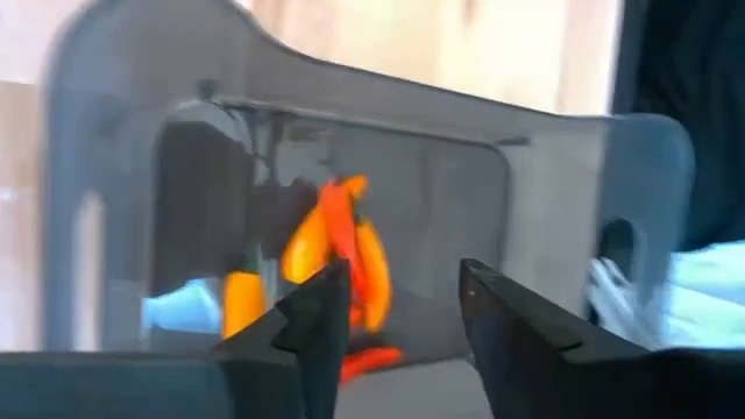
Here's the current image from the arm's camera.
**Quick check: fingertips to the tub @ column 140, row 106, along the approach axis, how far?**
41 mm

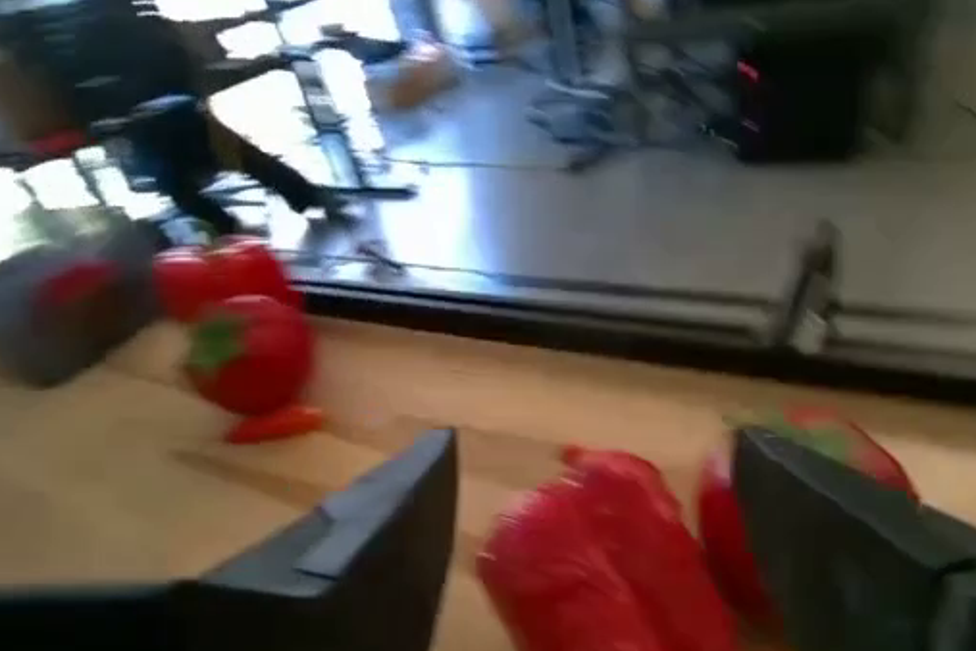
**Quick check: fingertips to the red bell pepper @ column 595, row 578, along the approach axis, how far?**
44 mm

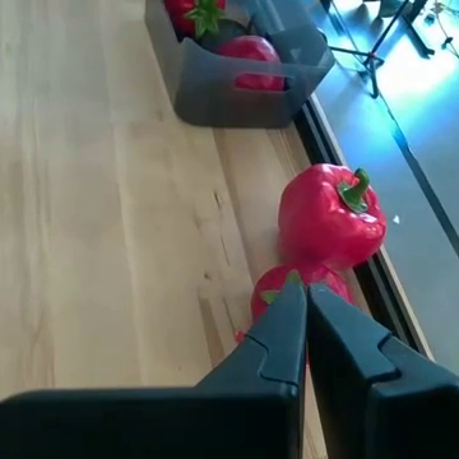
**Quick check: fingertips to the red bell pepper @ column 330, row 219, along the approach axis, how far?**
168 mm

